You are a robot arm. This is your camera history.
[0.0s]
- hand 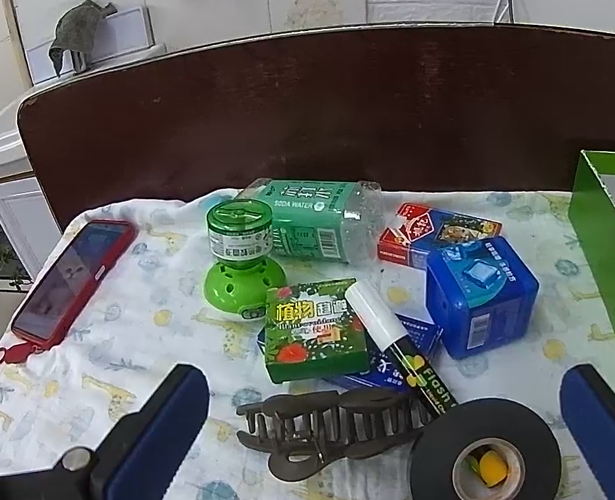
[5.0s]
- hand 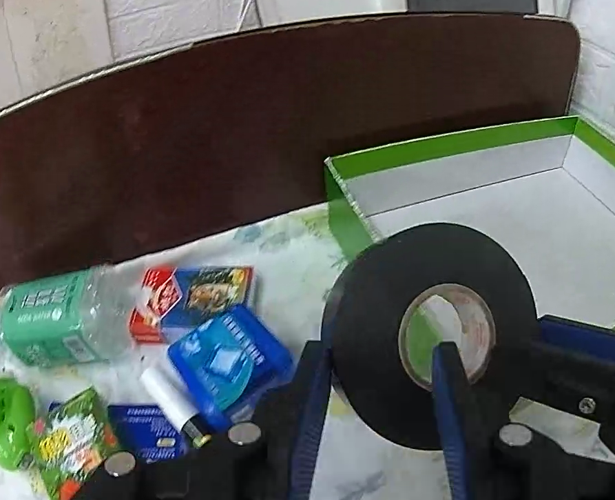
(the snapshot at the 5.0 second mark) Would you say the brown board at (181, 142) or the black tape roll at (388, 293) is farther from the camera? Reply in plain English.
It would be the brown board.
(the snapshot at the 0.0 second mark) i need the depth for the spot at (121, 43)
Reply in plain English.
Looks like 80.8 cm.
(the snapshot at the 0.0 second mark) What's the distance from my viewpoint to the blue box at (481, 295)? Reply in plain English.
Depth: 22.2 cm.
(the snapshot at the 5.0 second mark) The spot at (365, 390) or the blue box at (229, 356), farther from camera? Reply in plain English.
The blue box at (229, 356) is the farther one.
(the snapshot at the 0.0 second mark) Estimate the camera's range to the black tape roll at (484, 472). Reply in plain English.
Roughly 18.1 cm from the viewpoint.
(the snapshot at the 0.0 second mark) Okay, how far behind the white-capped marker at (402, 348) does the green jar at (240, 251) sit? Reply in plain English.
5.7 cm.
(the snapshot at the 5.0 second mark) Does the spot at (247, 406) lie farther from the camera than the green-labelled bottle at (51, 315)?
no
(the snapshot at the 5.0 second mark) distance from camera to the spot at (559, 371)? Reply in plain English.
About 10.3 cm from the camera.
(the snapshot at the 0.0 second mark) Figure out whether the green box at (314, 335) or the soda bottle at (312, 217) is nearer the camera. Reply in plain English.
The green box is in front.
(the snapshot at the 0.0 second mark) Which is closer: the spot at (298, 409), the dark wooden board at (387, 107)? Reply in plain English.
Closer: the spot at (298, 409)
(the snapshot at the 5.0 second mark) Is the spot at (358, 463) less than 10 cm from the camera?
no
